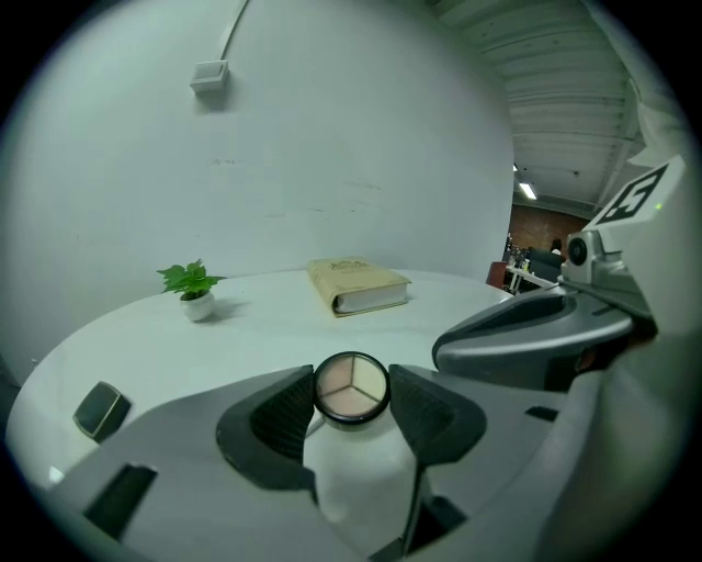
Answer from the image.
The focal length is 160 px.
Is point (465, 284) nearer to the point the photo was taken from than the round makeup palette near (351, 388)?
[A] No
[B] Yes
[A] No
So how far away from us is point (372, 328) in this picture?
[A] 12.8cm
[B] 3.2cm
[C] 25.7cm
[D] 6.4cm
[C] 25.7cm
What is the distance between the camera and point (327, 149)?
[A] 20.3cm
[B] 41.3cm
[B] 41.3cm
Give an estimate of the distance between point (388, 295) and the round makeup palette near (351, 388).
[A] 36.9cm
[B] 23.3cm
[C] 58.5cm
[B] 23.3cm
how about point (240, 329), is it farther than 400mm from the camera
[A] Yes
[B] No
[B] No
